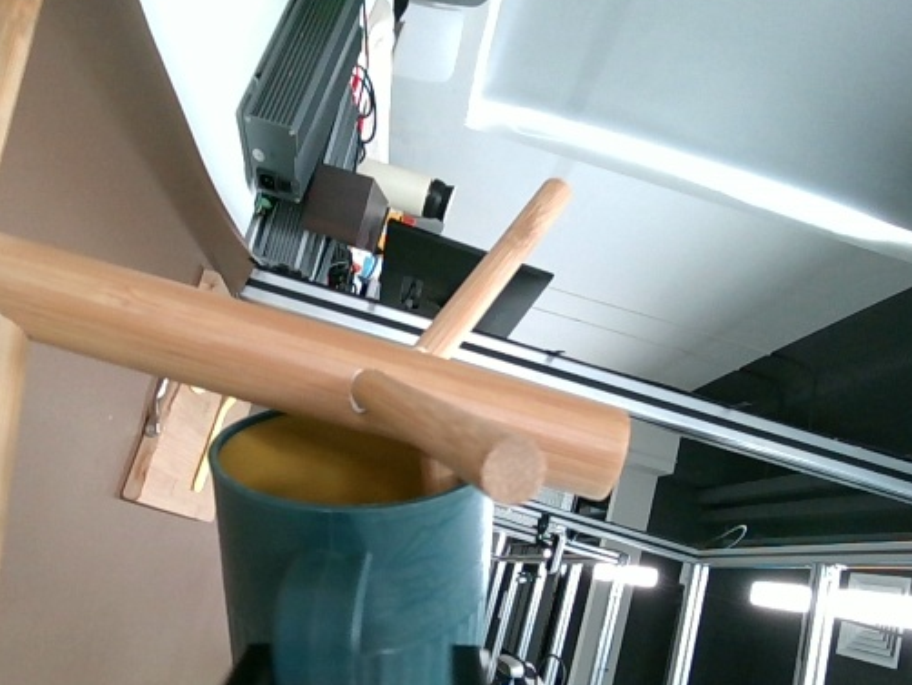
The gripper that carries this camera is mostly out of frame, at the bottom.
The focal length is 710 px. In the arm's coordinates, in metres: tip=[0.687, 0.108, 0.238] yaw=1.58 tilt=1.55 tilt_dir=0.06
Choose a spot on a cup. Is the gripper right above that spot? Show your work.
Cup: pixel (369, 573)
Spot straight below the gripper: (364, 682)
Gap right in the image ≈ 0.030 m
Gap up in the image ≈ 0.017 m
Image right, in the arm's axes = (cos(yaw), sin(yaw)) = (cos(1.58), sin(1.58)) = (-0.009, 1.000)
Image up, in the arm's axes = (-sin(yaw), cos(yaw)) = (-1.000, -0.009)
Move = gap right × image right + gap up × image up = 0.030 × (-0.009, 1.000) + 0.017 × (-1.000, -0.009) = (-0.017, 0.030) m
Target = tip + move = (0.687, 0.108) + (-0.017, 0.030) = (0.670, 0.138) m
Distance to move = √((-0.017)² + 0.030²) = 0.034 m
Lined up (within 0.02 m)? 0.034 ≥ 0.02, so no
